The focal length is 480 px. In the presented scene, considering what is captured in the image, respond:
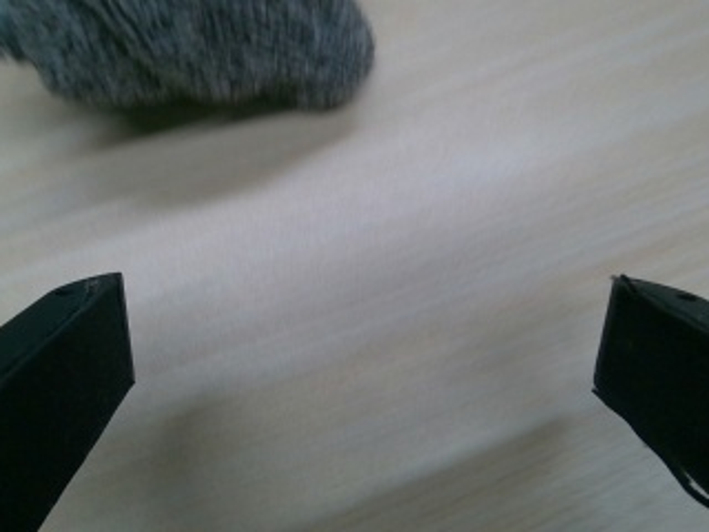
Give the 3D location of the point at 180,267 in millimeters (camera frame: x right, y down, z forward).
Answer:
(-46, 0, 123)

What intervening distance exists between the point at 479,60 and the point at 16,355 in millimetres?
146

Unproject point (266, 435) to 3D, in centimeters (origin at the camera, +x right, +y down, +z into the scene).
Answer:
(-2.0, 3.8, 10.6)

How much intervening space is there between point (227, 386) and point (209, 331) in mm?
15

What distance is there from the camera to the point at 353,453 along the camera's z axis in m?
0.10

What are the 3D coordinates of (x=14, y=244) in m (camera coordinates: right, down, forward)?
(-0.093, -0.006, 0.124)

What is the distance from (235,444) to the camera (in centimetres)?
10.5

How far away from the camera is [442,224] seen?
0.13 meters

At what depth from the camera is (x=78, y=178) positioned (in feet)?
0.44

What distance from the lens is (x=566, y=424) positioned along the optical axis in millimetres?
108

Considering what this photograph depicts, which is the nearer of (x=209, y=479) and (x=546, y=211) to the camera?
(x=209, y=479)

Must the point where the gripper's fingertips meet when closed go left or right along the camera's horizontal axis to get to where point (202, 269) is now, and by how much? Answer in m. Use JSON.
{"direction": "left", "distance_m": 0.041}

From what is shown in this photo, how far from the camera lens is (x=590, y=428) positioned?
10.8cm

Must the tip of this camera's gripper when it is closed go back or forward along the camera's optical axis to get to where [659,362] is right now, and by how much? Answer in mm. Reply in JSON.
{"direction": "back", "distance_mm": 34}

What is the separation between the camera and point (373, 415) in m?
0.11

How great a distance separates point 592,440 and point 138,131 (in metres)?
0.14

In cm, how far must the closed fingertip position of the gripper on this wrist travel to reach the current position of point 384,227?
2.4

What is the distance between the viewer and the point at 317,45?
0.385ft

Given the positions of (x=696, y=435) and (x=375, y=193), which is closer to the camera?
(x=696, y=435)

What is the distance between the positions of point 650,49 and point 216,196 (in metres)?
0.14

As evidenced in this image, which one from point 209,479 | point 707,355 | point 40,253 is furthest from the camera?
point 40,253

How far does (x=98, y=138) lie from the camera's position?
0.457 feet

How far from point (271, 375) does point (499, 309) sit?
0.06m

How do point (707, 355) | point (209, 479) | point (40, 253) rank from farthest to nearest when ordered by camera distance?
point (40, 253), point (209, 479), point (707, 355)

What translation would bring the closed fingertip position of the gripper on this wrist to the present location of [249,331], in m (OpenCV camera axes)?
(-0.027, 0.008, 0.002)

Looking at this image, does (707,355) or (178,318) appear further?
(178,318)

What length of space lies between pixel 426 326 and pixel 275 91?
0.259ft
